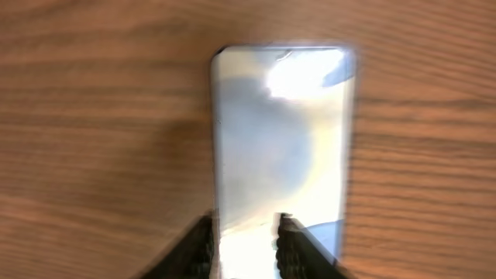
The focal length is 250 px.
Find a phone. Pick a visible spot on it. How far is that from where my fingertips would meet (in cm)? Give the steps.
Where the fingertips would meet: at (246, 229), depth ≈ 9.5 cm
Phone: at (264, 85), depth ≈ 13.5 cm
Forward = object depth − fingertip depth = 13.5 − 9.5 = 4.0 cm
Right of the fingertips ≈ 1.0 cm
Down from the fingertips ≈ -6.3 cm
Straight-line distance = √(forward² + right² + down²) = √(4.0² + 1.0² + (-6.3)²) = 7.5 cm
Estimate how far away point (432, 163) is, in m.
0.155
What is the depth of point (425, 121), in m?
0.149
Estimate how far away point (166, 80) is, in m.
0.137
